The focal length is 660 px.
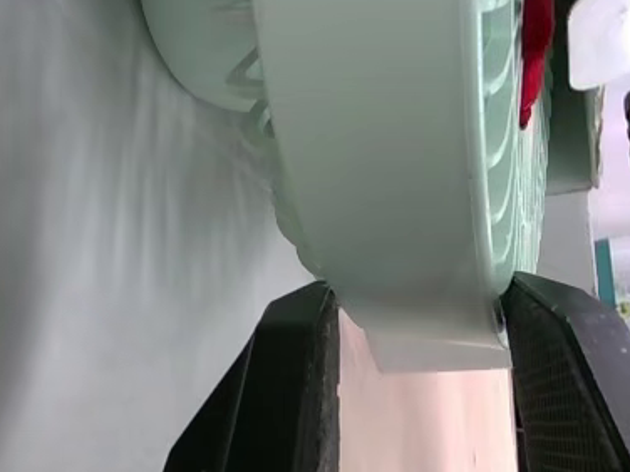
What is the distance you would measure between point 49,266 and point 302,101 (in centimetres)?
4.9

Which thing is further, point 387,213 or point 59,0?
point 59,0

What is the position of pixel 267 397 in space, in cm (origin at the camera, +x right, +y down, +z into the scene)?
(-0.5, 1.7, 6.9)

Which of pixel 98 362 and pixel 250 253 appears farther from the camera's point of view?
pixel 250 253

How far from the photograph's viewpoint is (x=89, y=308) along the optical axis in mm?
102

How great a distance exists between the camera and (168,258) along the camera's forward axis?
0.400ft

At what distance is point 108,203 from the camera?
108 mm

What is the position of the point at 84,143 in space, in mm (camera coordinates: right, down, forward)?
(-34, -14, 104)

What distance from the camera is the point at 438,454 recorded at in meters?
0.305

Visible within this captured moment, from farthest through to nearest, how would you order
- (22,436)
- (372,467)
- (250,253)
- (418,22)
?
(372,467)
(250,253)
(22,436)
(418,22)

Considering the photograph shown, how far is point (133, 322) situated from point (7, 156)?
3.4cm

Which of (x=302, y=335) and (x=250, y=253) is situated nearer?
(x=302, y=335)

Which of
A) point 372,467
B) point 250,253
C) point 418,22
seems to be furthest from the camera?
point 372,467

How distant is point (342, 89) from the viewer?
0.217 ft

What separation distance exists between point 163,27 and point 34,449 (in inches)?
2.77

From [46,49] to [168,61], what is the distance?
2.7 centimetres

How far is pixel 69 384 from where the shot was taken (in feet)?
0.318

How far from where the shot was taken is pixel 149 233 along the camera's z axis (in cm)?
11.7

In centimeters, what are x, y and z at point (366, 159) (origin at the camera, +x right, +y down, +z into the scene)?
(0.5, -0.8, 6.9)

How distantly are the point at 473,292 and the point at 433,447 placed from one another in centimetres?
23.9

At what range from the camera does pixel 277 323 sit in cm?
7.9

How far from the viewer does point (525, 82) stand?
0.330 feet
